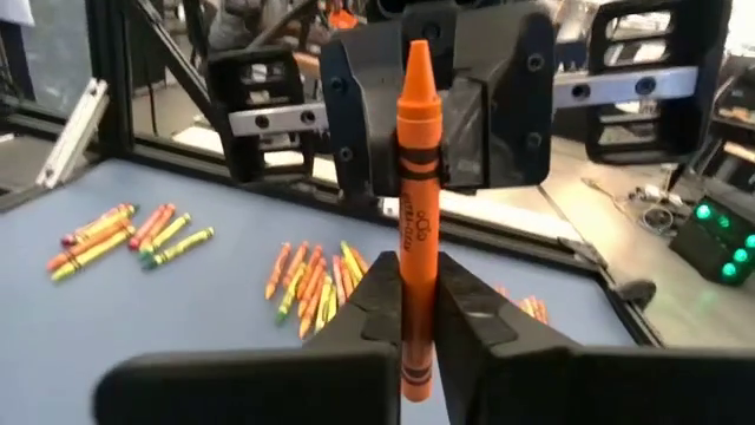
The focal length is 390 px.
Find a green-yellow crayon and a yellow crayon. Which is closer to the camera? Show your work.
Green-yellow crayon: pixel (195, 240), depth ≈ 42.1 cm
Yellow crayon: pixel (92, 254), depth ≈ 36.6 cm
Compare the depths: 36.6 < 42.1
Closer: yellow crayon
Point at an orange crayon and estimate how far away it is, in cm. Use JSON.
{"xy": [420, 113], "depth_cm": 7.7}
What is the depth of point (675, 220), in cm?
322.4
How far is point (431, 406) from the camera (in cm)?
31.3
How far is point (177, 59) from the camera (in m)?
0.485
